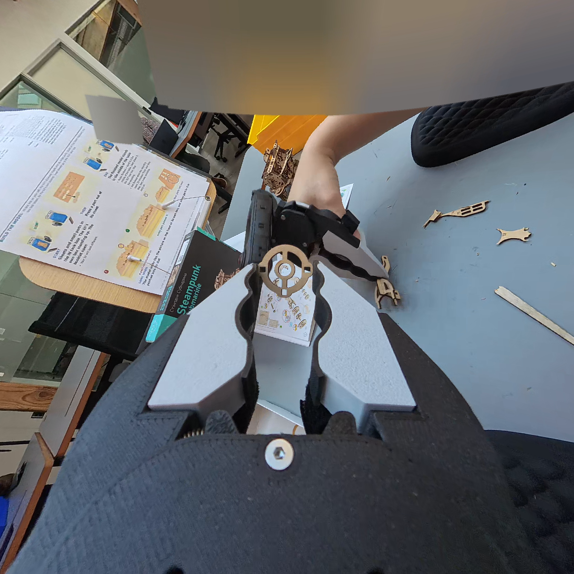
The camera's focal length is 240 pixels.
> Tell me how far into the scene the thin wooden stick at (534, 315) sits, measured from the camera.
Roughly 8.5 inches.
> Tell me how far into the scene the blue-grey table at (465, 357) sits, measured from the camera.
Roughly 9.4 inches.
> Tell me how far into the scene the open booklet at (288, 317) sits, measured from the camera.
Roughly 16.2 inches.
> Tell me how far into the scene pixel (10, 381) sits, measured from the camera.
Roughly 115.0 inches.
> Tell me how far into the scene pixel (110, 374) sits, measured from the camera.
Roughly 54.3 inches.
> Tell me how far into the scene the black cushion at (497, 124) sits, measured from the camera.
Roughly 11.3 inches.
